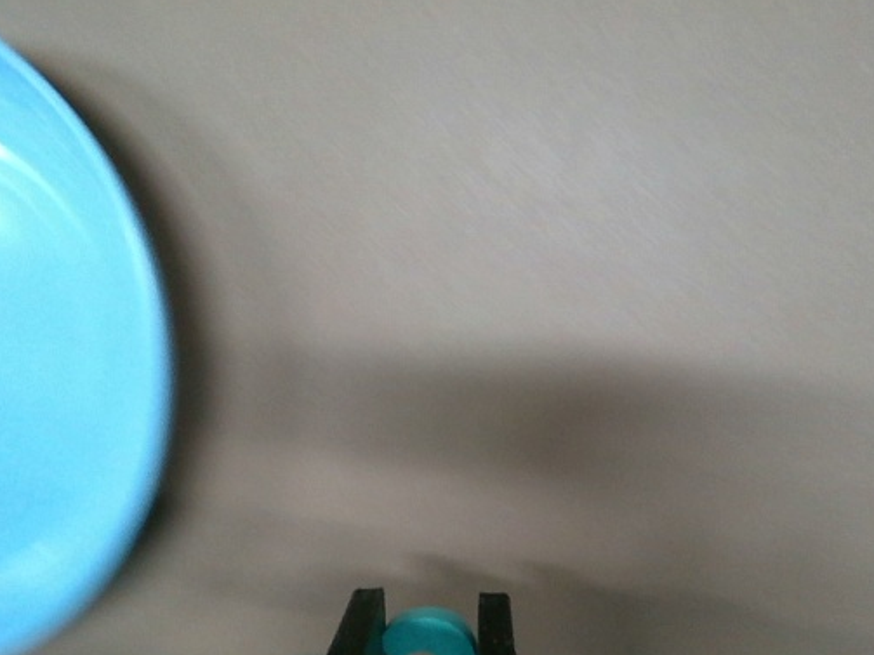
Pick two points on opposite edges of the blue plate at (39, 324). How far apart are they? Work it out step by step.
Real size ~ 15.7 cm
Edge pixels: (39, 77), (39, 641)
Apparent size = 641 - 77 = 564 px
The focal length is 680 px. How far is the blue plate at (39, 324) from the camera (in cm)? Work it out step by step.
Depth = focal length * real size / apparent size = 680 * 15.7 / 564 = 18.9 cm
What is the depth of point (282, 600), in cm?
20.9
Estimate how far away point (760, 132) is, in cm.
17.6
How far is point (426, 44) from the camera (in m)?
0.185
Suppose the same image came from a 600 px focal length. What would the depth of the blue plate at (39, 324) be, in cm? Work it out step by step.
Depth = focal length * real size / apparent size = 600 * 15.7 / 564 = 16.7 cm
